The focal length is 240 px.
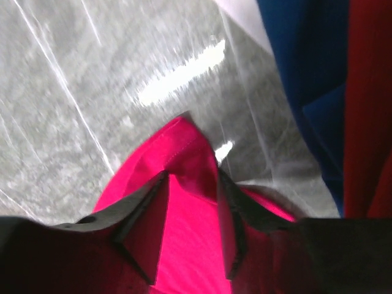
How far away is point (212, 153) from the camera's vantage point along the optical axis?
0.143 m

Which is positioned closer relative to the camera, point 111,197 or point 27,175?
point 111,197

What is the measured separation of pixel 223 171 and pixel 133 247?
0.254 feet

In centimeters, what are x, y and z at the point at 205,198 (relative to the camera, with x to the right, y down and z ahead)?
(0.3, 3.5, 15.8)

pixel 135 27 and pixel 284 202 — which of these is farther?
pixel 284 202

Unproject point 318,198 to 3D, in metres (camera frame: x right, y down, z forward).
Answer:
(0.066, 0.029, 0.135)

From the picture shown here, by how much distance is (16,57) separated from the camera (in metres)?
0.155

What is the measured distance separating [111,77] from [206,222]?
116 millimetres

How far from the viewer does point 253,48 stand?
106 mm

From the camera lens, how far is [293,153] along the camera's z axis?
0.413ft

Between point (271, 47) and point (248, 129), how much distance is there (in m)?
0.061

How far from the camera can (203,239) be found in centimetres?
18.6

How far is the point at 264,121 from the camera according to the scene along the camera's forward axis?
0.122 metres

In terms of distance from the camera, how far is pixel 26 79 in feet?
0.533

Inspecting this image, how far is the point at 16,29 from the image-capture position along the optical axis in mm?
143

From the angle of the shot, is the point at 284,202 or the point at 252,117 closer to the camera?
the point at 252,117

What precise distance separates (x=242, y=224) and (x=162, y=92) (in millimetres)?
88
